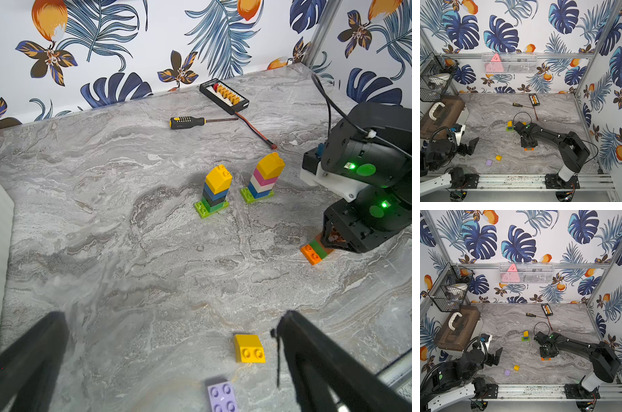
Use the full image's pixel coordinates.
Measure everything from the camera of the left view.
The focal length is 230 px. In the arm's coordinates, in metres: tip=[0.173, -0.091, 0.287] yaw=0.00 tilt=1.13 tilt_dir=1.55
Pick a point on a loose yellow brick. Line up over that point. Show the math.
Loose yellow brick: pixel (249, 348)
Going straight down, the gripper lands at: (166, 367)
Offset right in the image ≈ 0.110 m
Offset up in the image ≈ 0.018 m
Image right, in the arm's axes = (cos(yaw), sin(yaw)) = (cos(0.00), sin(0.00)) = (1.000, 0.000)
Image up, in the arm's axes = (-sin(yaw), cos(yaw)) = (0.000, 1.000)
Move = offset right · image right + offset up · image up = 0.110 · (1.000, 0.000) + 0.018 · (0.000, 1.000) = (0.110, 0.018) m
New position = tip + move = (0.173, -0.091) + (0.110, 0.018) = (0.283, -0.073) m
Distance to move = √(0.110² + 0.018²) = 0.111 m
Lined up before moving (within 0.02 m)? 0.111 ≥ 0.02, so no
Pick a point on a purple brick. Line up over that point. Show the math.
Purple brick: pixel (221, 396)
Going straight down, the gripper lands at: (166, 367)
Offset right in the image ≈ 0.070 m
Offset up in the image ≈ -0.028 m
Image right, in the arm's axes = (cos(yaw), sin(yaw)) = (cos(0.00), sin(0.00)) = (1.000, 0.000)
Image up, in the arm's axes = (-sin(yaw), cos(yaw)) = (0.000, 1.000)
Move = offset right · image right + offset up · image up = 0.070 · (1.000, 0.000) + (-0.028) · (0.000, 1.000) = (0.070, -0.028) m
New position = tip + move = (0.173, -0.091) + (0.070, -0.028) = (0.243, -0.119) m
Distance to move = √(0.070² + (-0.028)²) = 0.075 m
Lined up before moving (within 0.02 m)? 0.075 ≥ 0.02, so no
